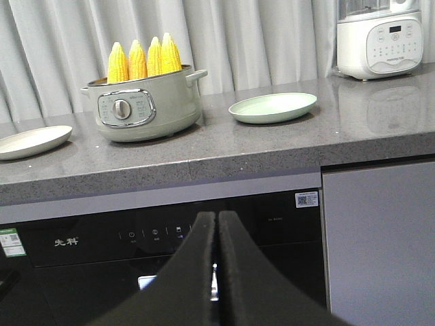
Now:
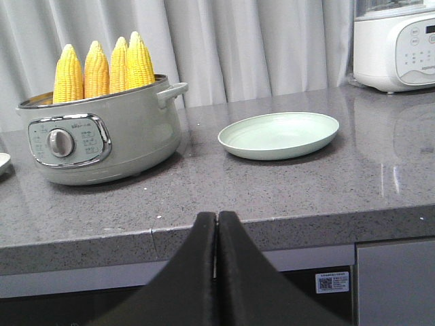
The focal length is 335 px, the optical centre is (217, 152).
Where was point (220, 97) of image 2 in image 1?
[229, 86]
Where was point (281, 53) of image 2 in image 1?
[279, 50]
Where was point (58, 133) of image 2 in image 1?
[120, 102]
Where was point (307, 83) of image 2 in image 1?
[300, 75]
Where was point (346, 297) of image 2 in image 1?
[316, 209]
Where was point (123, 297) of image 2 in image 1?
[166, 211]
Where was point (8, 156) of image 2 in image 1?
[70, 128]
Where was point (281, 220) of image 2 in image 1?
[271, 152]
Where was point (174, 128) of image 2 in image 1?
[196, 102]
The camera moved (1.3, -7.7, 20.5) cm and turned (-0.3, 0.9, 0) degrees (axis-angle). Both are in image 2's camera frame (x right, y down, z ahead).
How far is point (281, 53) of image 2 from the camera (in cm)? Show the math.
Same point in image 1: (279, 50)
Lens distortion: small
Corrected for the turn = (279, 50) rotated by (0.3, -0.9, 0) degrees = (274, 48)
Parallax in x = 274 - 281 = -7 px, too small to triangulate
Depth by eye ~ 93.1 cm
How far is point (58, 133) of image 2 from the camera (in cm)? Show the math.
Same point in image 1: (120, 102)
Lens distortion: small
Corrected for the turn = (120, 102) rotated by (0.3, -0.9, 0) degrees = (114, 100)
Parallax in x = 114 - 58 = 56 px
Pixels from centre = 114 - 217 = -103 px
Depth = (focal length * move right - pixels from centre * move ahead) / parallax = (335 * 1.3 - (-103) * 20.5) / 56 = (435.5 - (-2111.5)) / 56 = 2547 / 56 = 45.5 cm
